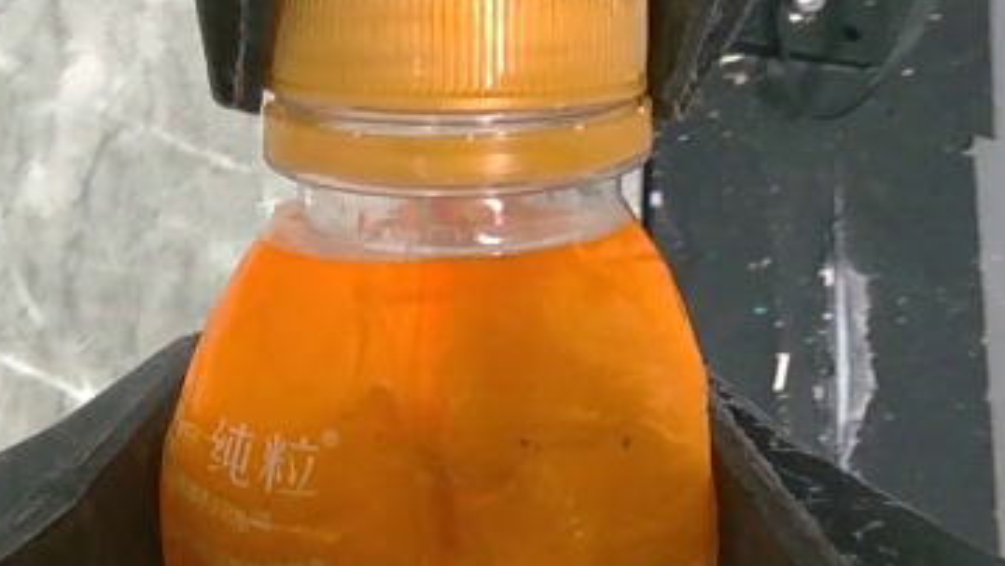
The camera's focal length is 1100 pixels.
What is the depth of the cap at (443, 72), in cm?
10.3
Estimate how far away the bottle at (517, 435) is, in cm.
10.7
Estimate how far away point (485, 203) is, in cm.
10.1
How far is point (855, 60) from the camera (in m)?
0.36
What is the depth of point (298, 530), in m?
0.10
